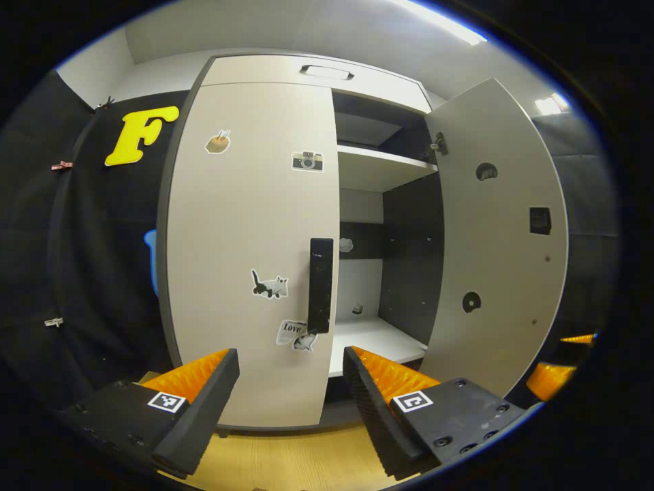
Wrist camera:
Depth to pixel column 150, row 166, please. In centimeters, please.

53.6 centimeters

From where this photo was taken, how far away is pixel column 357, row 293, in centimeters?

66.4 centimeters

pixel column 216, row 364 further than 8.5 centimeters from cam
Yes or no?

Yes

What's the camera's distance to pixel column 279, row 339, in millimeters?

303 millimeters

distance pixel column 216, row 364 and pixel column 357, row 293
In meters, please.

0.587 meters

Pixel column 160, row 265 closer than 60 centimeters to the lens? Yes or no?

Yes

